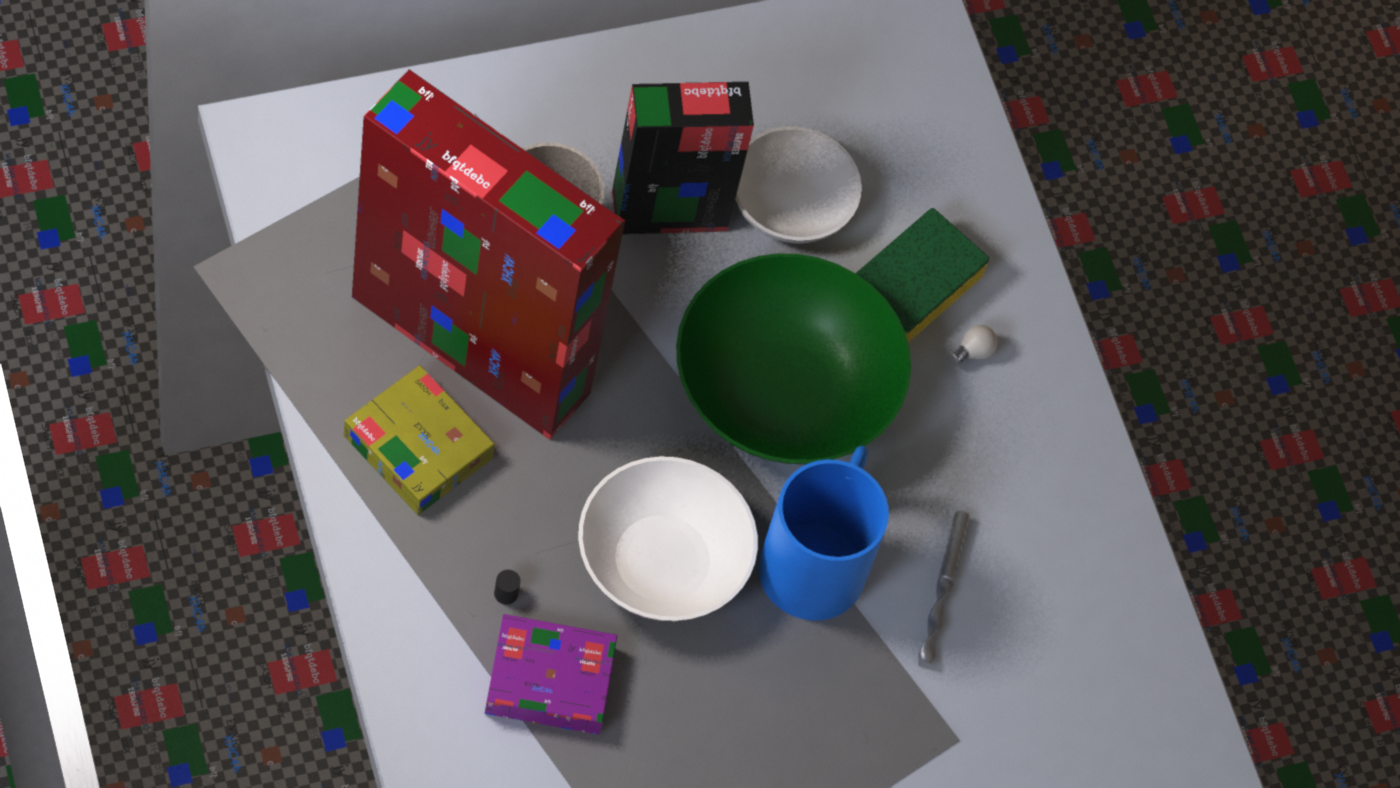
Check whether the distance from the camera to the spot at column 644, row 477 is below 5.6 feet.
(A) Yes
(B) No
Answer: B
What's the camera's distance to the box seen at column 482, row 253?
(A) 1.9 feet
(B) 0.9 feet
(C) 8.2 feet
(D) 3.9 feet
Answer: C
What distance separates the cap seen at column 507, row 587 from the camera?
(A) 8.5 feet
(B) 16.8 feet
(C) 4.3 feet
Answer: A
